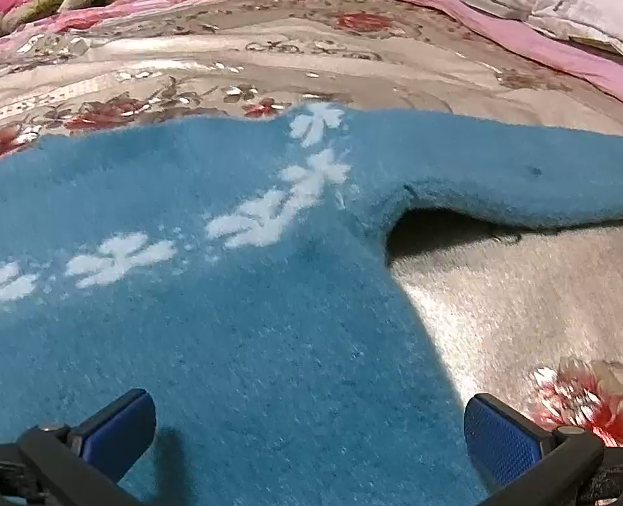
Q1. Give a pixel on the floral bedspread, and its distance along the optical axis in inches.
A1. (x=557, y=299), 8.5 inches

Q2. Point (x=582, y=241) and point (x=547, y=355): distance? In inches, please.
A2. Around 3.6 inches, point to point.

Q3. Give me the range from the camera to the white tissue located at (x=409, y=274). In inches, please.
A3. I don't see a white tissue.

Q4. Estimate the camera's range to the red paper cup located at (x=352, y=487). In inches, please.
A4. I don't see a red paper cup.

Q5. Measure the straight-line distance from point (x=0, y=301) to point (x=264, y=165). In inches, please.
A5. Close to 6.4 inches.

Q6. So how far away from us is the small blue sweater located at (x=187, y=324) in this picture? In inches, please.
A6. That's 7.4 inches.

